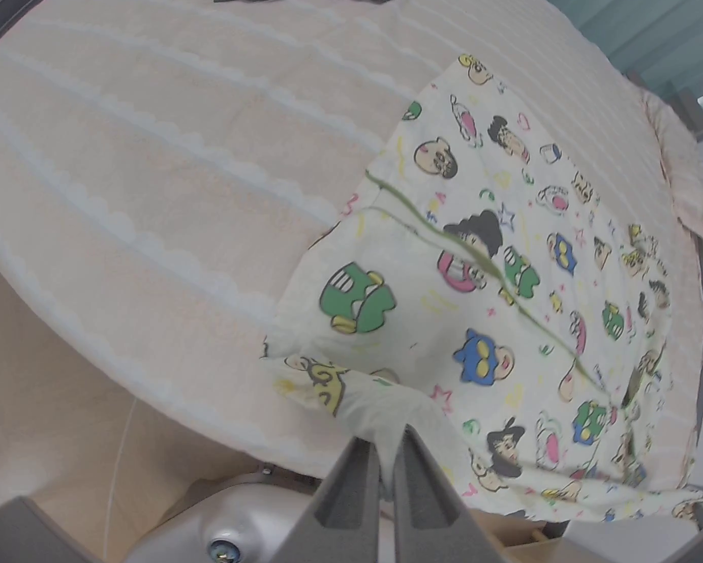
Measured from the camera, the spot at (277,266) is 17 centimetres away.
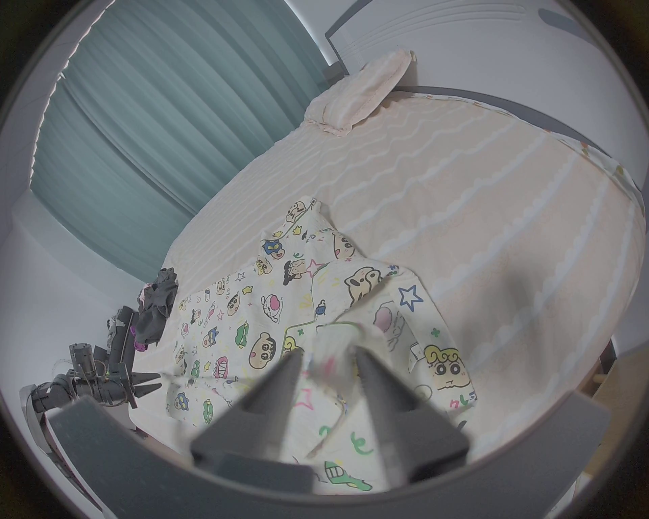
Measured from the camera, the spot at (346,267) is 20 centimetres away.
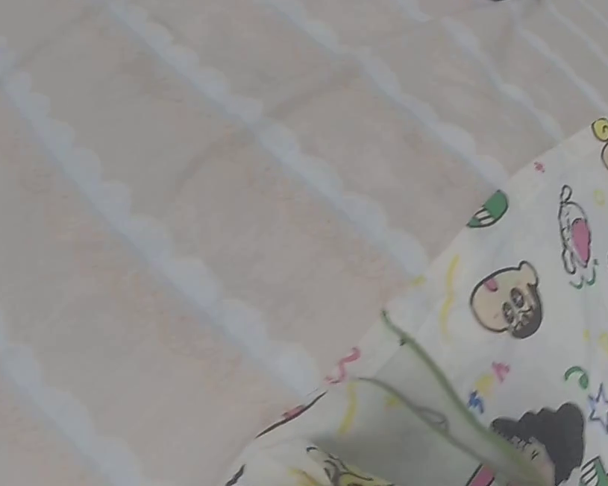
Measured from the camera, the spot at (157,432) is 15 centimetres away.
